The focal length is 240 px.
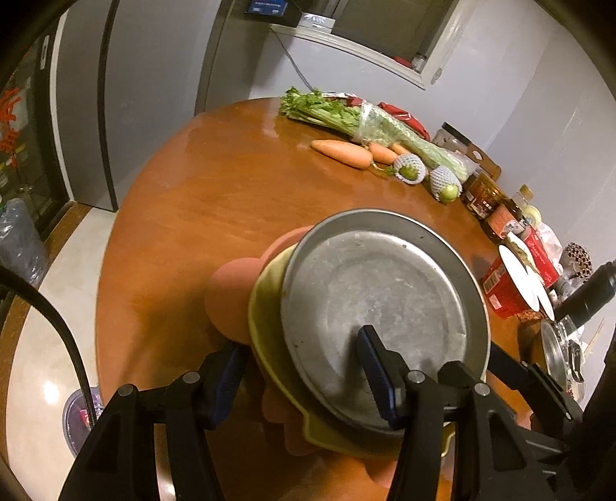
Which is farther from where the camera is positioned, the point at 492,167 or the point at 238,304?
the point at 492,167

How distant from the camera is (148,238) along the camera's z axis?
14.3 cm

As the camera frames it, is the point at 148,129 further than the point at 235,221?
Yes

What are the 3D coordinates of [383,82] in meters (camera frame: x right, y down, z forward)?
(0.432, -1.041, 0.961)

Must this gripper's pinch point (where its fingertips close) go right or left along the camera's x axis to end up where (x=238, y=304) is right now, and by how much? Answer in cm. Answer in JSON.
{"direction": "left", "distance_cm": 3.2}

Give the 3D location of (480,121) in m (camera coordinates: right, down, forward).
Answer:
(1.119, -0.947, 0.975)

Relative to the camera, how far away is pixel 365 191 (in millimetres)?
287

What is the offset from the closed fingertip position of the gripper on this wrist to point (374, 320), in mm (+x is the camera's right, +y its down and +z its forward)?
(41, -5, 2)

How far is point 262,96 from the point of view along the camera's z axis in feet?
3.52

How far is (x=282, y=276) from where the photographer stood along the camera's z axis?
0.12m

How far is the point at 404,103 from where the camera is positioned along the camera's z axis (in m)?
1.04

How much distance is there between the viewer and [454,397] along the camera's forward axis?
6.5 centimetres

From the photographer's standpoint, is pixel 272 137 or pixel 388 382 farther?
pixel 272 137

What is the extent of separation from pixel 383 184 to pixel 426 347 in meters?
0.27

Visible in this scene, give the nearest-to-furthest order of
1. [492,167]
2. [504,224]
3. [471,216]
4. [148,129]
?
[504,224] → [471,216] → [148,129] → [492,167]

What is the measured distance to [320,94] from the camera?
13.42 inches

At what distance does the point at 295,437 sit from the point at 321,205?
0.665 ft

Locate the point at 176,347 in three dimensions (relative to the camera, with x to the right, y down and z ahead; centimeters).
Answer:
(-7.0, 4.2, 11.0)

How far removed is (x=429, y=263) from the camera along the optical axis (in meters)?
0.16

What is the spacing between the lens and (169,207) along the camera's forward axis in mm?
166

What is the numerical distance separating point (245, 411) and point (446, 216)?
405 mm

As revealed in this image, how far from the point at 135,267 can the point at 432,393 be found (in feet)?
0.57

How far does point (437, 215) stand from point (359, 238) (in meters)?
0.26

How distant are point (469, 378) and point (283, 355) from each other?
3.60 inches

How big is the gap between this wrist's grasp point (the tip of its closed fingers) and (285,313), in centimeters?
3.0

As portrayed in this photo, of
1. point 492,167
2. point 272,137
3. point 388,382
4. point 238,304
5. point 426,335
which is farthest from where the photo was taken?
point 492,167

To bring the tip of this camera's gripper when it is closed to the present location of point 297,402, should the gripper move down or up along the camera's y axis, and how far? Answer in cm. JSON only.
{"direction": "down", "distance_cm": 2.1}
